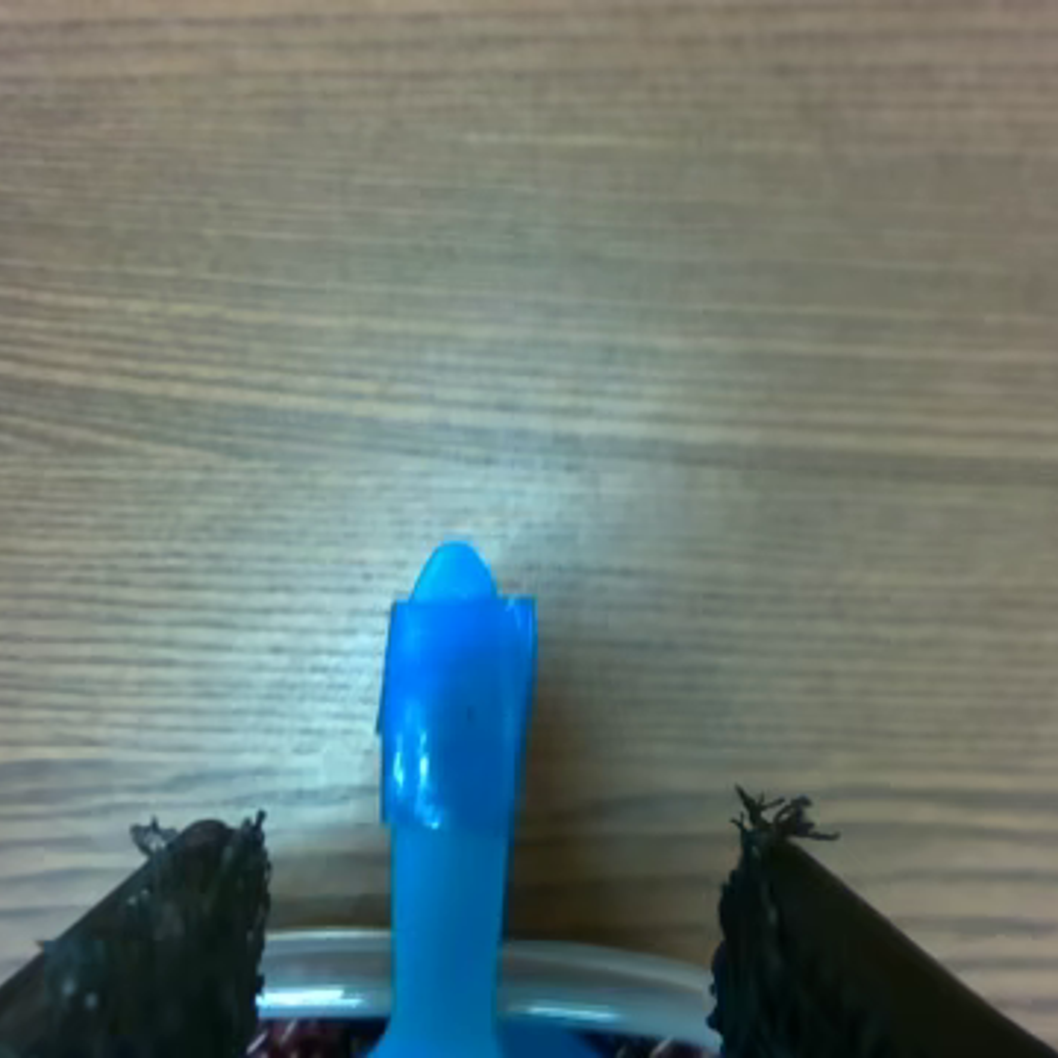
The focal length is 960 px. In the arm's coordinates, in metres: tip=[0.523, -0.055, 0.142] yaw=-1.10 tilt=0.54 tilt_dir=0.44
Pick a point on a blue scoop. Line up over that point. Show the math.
Blue scoop: pixel (445, 1015)
Where the gripper would land: (497, 729)
Error right in the picture ≈ -0.008 m
Error up in the picture ≈ -0.036 m
Picture right, in the arm's axes = (cos(yaw), sin(yaw)) = (cos(-1.10), sin(-1.10)) = (0.454, -0.891)
Picture up, in the arm's axes = (-sin(yaw), cos(yaw)) = (0.891, 0.454)
Move = error right × picture right + error up × picture up = -0.008 × (0.454, -0.891) + (-0.036) × (0.891, 0.454) = (-0.036, -0.009) m
Target = tip + move = (0.523, -0.055) + (-0.036, -0.009) = (0.487, -0.064) m
Length of the move = √((-0.036)² + (-0.009)²) = 0.037 m
Lined up before moving (within 0.02 m)? 0.037 ≥ 0.02, so no
